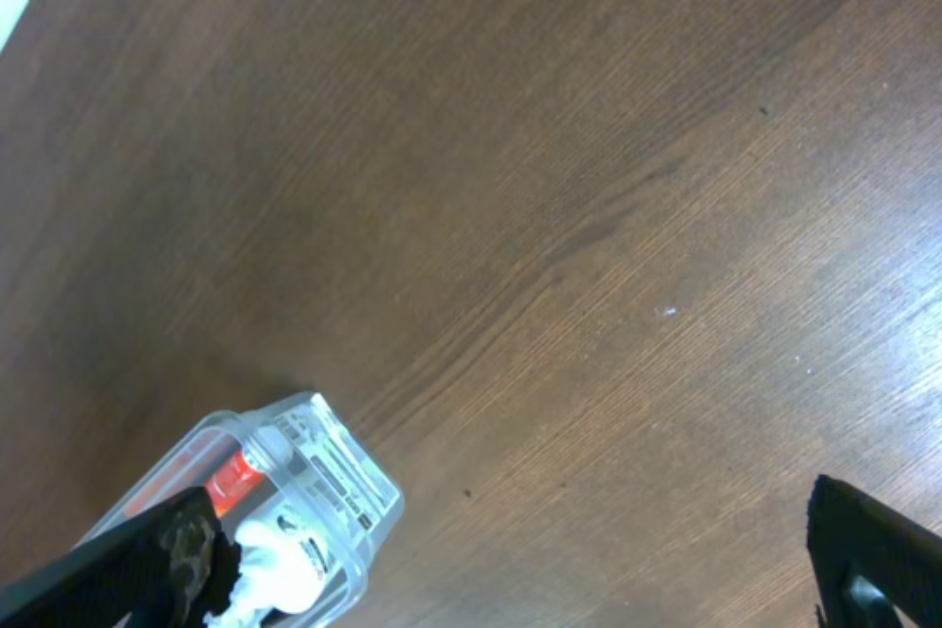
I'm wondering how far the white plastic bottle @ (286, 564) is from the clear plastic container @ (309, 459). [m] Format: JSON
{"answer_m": 0.062}
